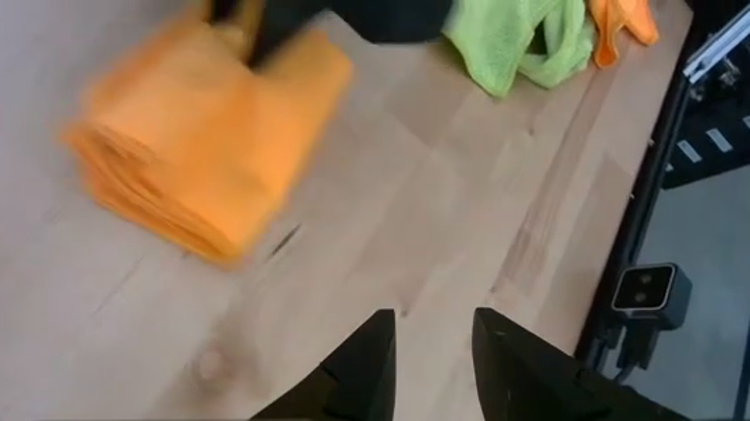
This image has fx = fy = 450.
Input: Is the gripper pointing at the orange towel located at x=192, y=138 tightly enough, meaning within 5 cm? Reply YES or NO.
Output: NO
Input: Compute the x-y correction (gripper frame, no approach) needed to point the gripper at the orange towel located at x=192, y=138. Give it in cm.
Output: 11.0 cm to the left, 3.3 cm up
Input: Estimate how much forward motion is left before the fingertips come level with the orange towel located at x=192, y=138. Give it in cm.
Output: Approximately 13.9 cm
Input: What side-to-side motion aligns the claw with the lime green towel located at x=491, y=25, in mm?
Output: 72 mm to the right
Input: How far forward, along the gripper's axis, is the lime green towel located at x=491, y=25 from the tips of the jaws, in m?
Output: Approximately 0.297 m
